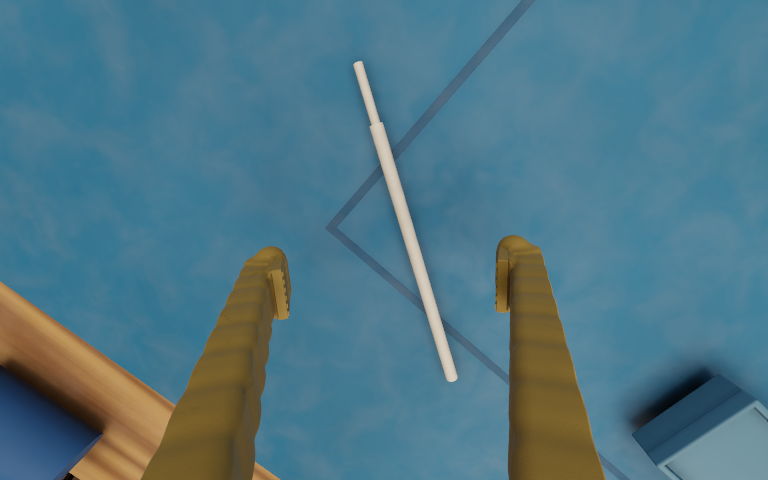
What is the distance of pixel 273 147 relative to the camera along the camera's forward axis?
29.8 cm

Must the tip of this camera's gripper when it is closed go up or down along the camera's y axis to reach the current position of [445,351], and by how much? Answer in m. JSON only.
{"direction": "down", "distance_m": 0.091}

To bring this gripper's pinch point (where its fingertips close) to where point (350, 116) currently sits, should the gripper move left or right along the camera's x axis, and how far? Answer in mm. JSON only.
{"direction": "left", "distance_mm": 34}

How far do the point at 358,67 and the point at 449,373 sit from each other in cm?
29.6

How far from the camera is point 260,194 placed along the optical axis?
0.310 metres

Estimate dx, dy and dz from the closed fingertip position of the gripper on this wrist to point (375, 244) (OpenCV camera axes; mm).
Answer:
(-13, -15, 83)

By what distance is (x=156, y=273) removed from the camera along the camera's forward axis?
1.106 ft

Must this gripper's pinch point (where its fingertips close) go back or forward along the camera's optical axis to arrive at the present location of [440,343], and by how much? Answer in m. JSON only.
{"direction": "forward", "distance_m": 0.094}

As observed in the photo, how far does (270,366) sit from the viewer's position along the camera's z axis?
358 mm

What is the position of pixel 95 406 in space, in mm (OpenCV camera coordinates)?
(-345, 199, 396)

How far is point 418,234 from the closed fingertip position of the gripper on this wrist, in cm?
8.7

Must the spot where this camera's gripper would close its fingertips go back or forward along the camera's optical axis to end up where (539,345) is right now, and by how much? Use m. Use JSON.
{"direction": "back", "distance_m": 0.124}

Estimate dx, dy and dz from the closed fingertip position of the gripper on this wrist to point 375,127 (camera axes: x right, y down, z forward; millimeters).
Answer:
(-12, -114, 45)

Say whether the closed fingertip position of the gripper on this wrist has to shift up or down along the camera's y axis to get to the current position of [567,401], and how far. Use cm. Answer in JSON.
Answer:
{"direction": "down", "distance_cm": 2.1}

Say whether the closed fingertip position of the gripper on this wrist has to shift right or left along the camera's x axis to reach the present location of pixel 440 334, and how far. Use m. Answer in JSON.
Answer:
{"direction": "right", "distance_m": 0.051}

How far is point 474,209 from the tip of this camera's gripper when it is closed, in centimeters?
11.5

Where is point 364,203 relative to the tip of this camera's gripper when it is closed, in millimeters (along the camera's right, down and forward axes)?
(-23, -53, 74)

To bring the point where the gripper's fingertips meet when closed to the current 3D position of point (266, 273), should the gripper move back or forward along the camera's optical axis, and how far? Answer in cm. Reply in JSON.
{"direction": "back", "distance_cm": 3.4}
